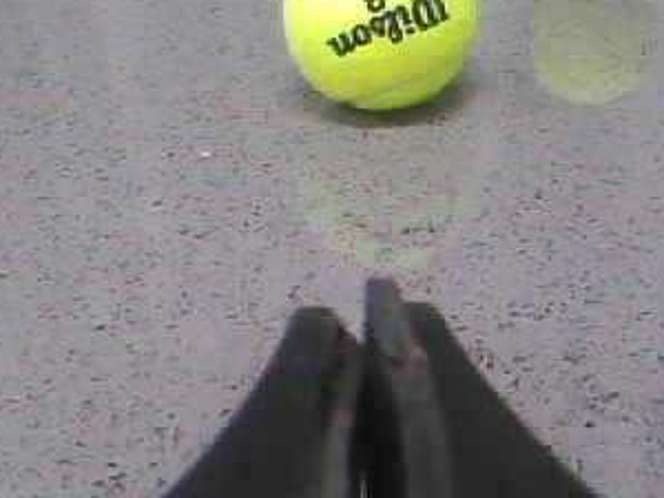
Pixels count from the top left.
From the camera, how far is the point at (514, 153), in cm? Roughly 34.9 cm.
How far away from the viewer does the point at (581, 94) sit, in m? Roughly 0.389 m.
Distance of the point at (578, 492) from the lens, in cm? Roughly 8.2 cm.
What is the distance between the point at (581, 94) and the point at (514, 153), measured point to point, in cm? Roughly 5.7 cm.
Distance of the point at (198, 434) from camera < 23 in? Yes.
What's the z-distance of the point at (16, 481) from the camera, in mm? Roughly 231 mm.
